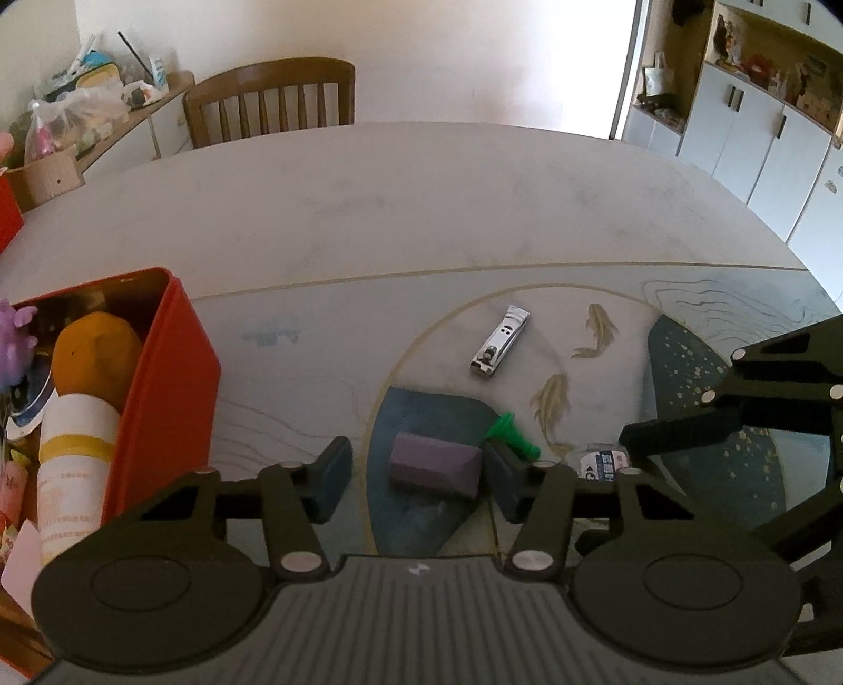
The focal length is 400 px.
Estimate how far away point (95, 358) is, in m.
0.13
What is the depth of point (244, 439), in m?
0.17
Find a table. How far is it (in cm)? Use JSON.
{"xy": [422, 211], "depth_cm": 29.7}
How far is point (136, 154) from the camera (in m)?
0.55
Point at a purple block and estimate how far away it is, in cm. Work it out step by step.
Position in the image: (435, 470)
Endpoints: (431, 494), (441, 439)
Size in pixels = sqrt((441 - 431)^2 + (494 - 439)^2) = 56 px
Physical size ≈ 2.3 cm
Depth = focal length * physical size / size in pixels = 400 * 2.3 / 56 = 16.4 cm
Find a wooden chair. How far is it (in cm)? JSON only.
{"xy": [274, 76], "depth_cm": 76.8}
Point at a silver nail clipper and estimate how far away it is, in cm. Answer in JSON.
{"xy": [499, 341], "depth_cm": 20.5}
